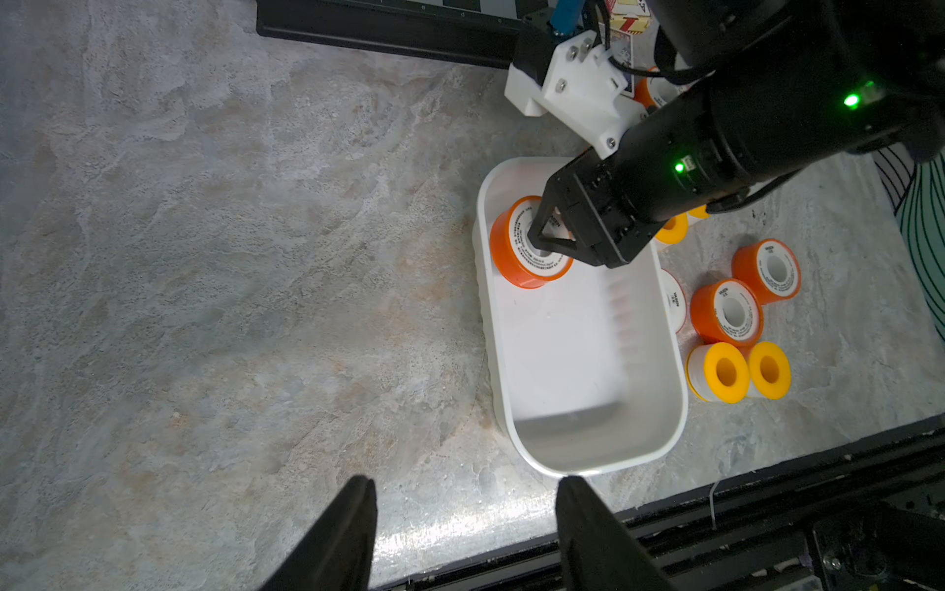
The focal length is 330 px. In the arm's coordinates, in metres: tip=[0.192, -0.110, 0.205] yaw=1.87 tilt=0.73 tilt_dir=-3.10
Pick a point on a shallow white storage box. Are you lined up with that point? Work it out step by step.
Shallow white storage box: at (562, 358)
Where the gripper would land if lowered straight down: (415, 419)
Error right in the picture: about 0.140 m
Error up in the picture: about 0.049 m
Picture right, in the arm's axes = (cos(yaw), sin(yaw)) = (cos(1.87), sin(1.87)) = (-0.295, 0.956)
Picture up, in the arm's axes = (-sin(yaw), cos(yaw)) = (-0.956, -0.295)
Move = error right * picture right + error up * picture up = 0.140 * (-0.295, 0.956) + 0.049 * (-0.956, -0.295) = (-0.088, 0.119) m
Goal = tip + move = (0.192, -0.110) + (-0.088, 0.119) = (0.104, 0.009) m
Length of the move = sqrt((-0.088)^2 + 0.119^2) = 0.148 m
Lined up (within 0.02 m)? 0.148 >= 0.02, so no
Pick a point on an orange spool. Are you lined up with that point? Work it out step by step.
Orange spool: at (524, 247)
Where the gripper would land if lowered straight down: (415, 419)
Error right in the picture: about 0.081 m
Error up in the picture: about 0.130 m
Picture right, in the arm's axes = (cos(yaw), sin(yaw)) = (cos(1.87), sin(1.87)) = (-0.295, 0.956)
Picture up, in the arm's axes = (-sin(yaw), cos(yaw)) = (-0.956, -0.295)
Move = error right * picture right + error up * picture up = 0.081 * (-0.295, 0.956) + 0.130 * (-0.956, -0.295) = (-0.148, 0.039) m
Goal = tip + move = (0.192, -0.110) + (-0.148, 0.039) = (0.044, -0.071) m
Length of the move = sqrt((-0.148)^2 + 0.039^2) = 0.153 m
Lined up (within 0.02 m)? 0.153 >= 0.02, so no
